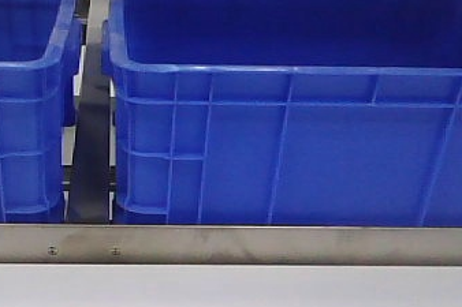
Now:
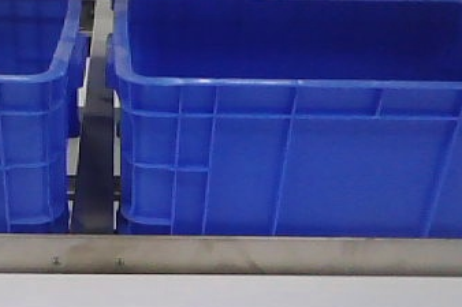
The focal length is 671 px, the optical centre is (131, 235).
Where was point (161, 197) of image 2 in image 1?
[157, 186]
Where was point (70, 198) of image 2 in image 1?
[65, 188]
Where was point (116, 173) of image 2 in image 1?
[112, 163]
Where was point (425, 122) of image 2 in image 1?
[422, 110]
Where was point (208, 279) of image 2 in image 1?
[204, 267]
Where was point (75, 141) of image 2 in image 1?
[71, 129]
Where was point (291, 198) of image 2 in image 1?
[287, 187]
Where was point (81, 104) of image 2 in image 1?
[76, 92]
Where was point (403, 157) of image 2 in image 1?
[400, 145]
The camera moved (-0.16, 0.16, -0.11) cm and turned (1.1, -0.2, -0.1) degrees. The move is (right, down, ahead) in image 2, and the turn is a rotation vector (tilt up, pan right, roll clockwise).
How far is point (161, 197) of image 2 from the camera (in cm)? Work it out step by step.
In image 1: (157, 186)
Lens distortion: small
With the camera's turn undone = (157, 186) rotated by (-1.1, 0.2, 0.1) degrees = (159, 199)
Shift in x = 159 − 161 = -2 px, too small to triangulate
Depth by eye ≈ 59.1 cm
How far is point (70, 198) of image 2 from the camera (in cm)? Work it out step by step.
In image 1: (65, 188)
Lens distortion: small
With the camera's turn undone = (65, 188) rotated by (-1.1, 0.2, 0.1) degrees = (68, 201)
Shift in y = 201 − 198 = 3 px, too small to triangulate
Depth by eye ≈ 66.1 cm
